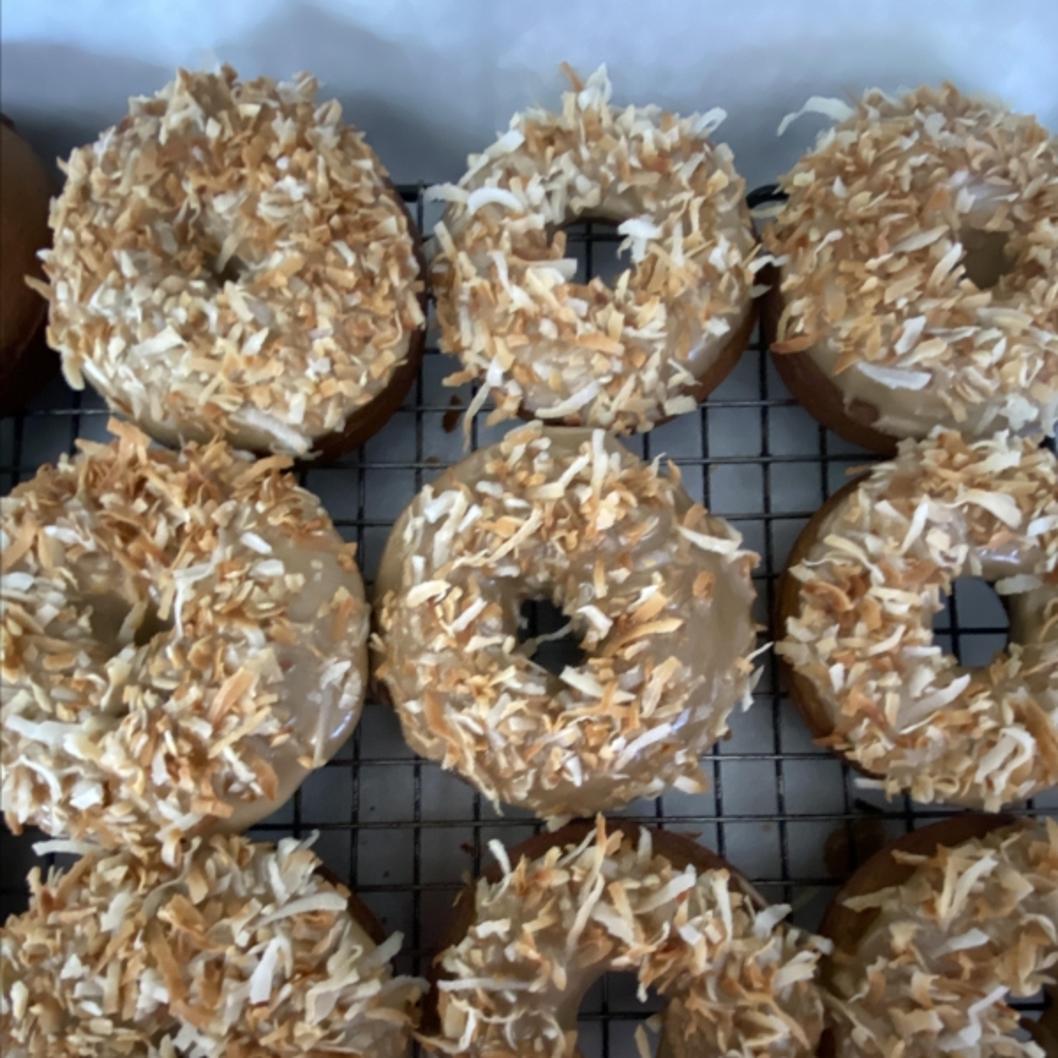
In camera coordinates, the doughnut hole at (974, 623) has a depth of 367 millimetres.
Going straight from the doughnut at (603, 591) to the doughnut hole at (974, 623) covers 107 millimetres.
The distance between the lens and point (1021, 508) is 323 millimetres.
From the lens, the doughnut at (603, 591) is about 314 millimetres away.
